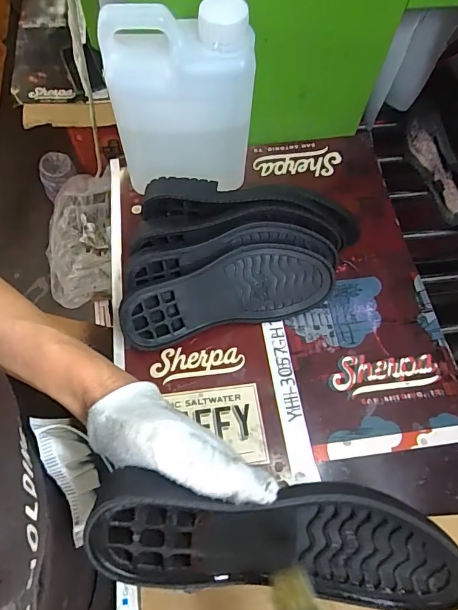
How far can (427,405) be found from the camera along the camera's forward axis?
401 millimetres

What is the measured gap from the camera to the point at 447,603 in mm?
242

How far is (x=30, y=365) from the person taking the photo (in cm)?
28.2

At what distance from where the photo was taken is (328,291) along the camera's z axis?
1.381 ft

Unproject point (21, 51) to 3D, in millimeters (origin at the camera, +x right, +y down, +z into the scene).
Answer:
(-600, -734, 1206)

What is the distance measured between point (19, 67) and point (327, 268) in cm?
116.1

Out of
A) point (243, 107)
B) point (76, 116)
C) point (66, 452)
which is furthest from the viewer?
point (76, 116)

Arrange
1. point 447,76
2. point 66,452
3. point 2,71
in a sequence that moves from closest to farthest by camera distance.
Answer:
point 66,452, point 447,76, point 2,71

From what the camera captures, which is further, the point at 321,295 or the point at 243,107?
the point at 321,295

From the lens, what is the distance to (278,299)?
42.8cm

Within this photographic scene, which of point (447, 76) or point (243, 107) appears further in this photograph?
point (447, 76)

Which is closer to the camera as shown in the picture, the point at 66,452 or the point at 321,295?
the point at 66,452

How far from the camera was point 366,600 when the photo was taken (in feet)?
0.826

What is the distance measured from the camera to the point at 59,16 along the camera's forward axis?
1258 millimetres

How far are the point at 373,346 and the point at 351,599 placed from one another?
0.231 m

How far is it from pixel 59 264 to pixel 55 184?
0.318 m

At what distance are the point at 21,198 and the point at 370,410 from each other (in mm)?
1730

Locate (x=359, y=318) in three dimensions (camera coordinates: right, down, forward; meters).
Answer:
(0.135, 0.013, 0.440)

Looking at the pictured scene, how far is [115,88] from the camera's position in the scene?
0.359 m

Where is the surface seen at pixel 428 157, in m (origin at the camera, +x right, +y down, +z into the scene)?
(0.257, -0.190, 0.545)

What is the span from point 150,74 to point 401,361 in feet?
1.148

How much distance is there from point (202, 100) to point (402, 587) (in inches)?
15.11

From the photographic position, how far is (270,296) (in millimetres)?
427
